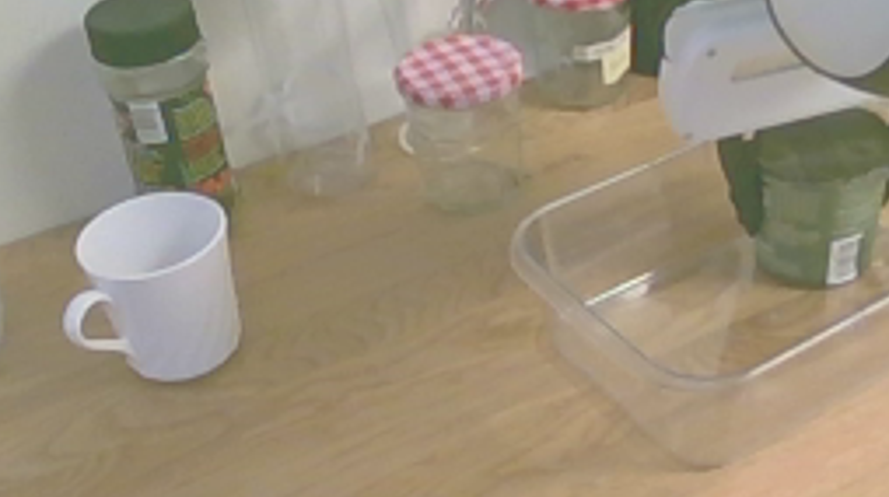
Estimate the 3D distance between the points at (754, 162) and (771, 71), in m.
0.072
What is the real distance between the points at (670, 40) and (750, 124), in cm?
7.3
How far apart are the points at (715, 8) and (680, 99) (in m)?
0.051
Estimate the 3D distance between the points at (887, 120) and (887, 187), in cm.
4.5
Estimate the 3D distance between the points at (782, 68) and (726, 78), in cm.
3.2
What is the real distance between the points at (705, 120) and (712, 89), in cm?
2.2
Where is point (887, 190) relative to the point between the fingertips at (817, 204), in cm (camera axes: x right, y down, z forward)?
4.1, -0.8, -0.8
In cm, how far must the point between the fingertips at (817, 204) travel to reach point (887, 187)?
4.3
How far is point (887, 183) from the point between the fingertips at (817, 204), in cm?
4.3
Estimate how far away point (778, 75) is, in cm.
71.8
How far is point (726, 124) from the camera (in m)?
0.734
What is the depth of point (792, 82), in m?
0.724
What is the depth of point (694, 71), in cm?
70.0
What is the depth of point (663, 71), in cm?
73.0
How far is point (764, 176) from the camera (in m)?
0.785
